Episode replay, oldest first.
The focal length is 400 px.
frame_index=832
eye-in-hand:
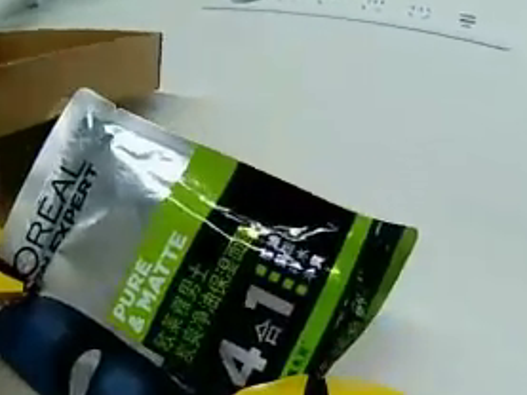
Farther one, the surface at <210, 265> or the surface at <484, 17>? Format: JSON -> {"estimate": "surface at <484, 17>"}
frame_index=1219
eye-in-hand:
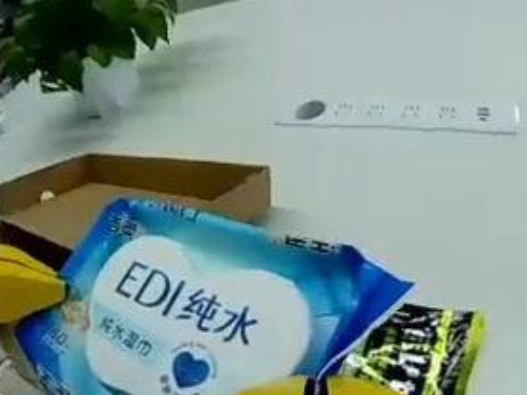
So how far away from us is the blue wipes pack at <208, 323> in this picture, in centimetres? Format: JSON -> {"estimate_cm": 14.6}
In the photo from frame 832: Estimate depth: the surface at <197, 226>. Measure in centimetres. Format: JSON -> {"estimate_cm": 14.4}
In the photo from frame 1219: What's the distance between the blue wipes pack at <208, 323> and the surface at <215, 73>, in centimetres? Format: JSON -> {"estimate_cm": 62.4}
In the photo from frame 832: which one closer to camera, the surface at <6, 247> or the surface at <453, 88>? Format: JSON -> {"estimate": "surface at <6, 247>"}
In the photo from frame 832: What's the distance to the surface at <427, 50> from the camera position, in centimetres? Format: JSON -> {"estimate_cm": 26.3}
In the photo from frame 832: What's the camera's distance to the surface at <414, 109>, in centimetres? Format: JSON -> {"estimate_cm": 22.5}
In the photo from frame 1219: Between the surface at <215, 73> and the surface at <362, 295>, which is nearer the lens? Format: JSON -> {"estimate": "surface at <362, 295>"}
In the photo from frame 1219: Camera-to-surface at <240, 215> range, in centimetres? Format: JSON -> {"estimate_cm": 33.5}
